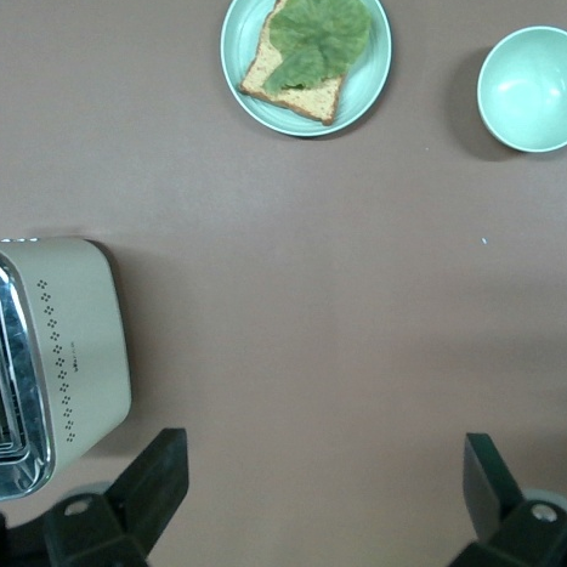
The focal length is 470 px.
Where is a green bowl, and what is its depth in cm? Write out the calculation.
Location: (537, 89)
Opposite edges: (538, 26), (538, 152)
Size in the image = 152 − 26 = 126 px
Real size ≈ 13.8 cm
Distance from the camera = focal length × real size ÷ size in the image = 470 × 13.8 ÷ 126 = 51.5 cm
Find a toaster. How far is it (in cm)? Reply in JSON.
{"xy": [50, 362], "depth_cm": 45.7}
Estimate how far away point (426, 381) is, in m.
0.61
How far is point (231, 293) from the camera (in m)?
0.60
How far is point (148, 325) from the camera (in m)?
0.61
